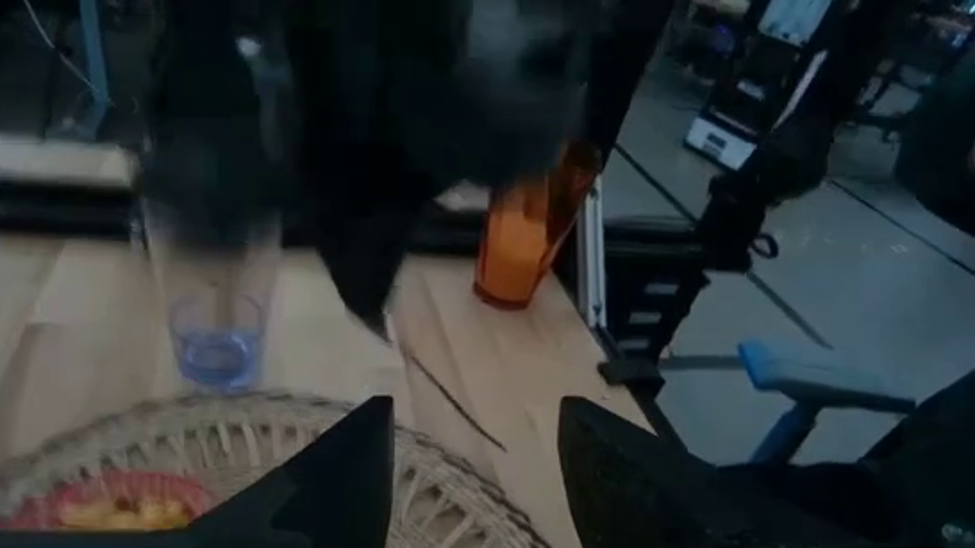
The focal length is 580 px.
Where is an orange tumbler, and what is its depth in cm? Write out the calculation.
Position in the image: (531, 215)
Edge pixels: (492, 202), (565, 236)
Size in the image = √((565 − 492)² + (236 − 202)²) = 81 px
Real size ≈ 7.2 cm
Distance = focal length × real size ÷ size in the image = 580 × 7.2 ÷ 81 = 51.6 cm
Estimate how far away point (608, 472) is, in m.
0.084
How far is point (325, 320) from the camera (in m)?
0.489
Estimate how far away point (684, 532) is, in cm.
6.5
